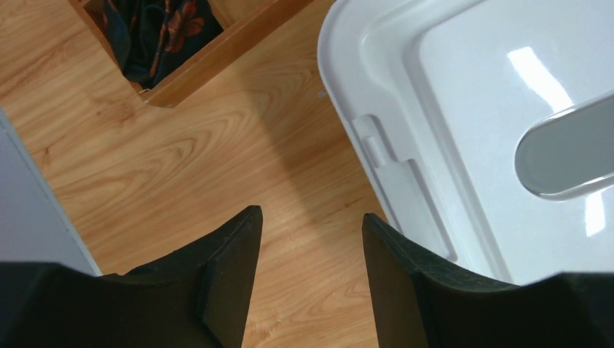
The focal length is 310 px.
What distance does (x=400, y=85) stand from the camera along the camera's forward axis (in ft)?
0.478

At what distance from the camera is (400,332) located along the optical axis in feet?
0.271

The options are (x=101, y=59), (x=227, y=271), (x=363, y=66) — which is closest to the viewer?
(x=227, y=271)

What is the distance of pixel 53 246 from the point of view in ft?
1.043

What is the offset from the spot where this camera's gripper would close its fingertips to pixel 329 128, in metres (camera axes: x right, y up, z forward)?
(0.017, 0.064, 0.144)

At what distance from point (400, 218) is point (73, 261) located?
34.5cm

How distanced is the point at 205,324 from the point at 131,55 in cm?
23.0

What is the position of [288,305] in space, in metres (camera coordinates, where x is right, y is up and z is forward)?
(-0.025, -0.132, 0.321)

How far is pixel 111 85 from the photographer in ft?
0.971

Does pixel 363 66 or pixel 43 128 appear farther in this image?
pixel 43 128

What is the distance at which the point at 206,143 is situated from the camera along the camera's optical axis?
300mm

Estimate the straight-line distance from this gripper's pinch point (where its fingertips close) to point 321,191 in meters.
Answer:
0.153

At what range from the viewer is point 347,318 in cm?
32.0

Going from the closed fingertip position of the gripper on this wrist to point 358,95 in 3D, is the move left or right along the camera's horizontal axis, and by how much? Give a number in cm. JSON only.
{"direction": "right", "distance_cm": 2.2}

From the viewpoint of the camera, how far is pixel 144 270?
0.241 ft

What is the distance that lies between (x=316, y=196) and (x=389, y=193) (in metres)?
0.159

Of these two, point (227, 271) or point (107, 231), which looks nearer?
point (227, 271)

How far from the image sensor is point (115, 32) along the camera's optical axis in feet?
0.758

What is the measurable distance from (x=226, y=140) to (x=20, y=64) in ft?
0.689

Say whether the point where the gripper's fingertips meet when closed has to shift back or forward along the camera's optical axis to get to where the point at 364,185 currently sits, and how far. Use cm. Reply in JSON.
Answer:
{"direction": "forward", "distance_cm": 15.0}

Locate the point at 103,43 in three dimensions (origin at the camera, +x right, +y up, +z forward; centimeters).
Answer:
(-16.5, 10.5, 24.3)

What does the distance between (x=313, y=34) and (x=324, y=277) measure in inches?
9.14

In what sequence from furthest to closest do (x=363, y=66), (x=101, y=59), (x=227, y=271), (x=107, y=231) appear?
1. (x=107, y=231)
2. (x=101, y=59)
3. (x=363, y=66)
4. (x=227, y=271)

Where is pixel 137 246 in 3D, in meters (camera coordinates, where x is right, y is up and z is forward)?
(-0.180, -0.072, 0.319)

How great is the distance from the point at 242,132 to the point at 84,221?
0.191m

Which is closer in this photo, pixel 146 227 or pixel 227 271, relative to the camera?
pixel 227 271

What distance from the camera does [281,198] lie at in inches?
12.01
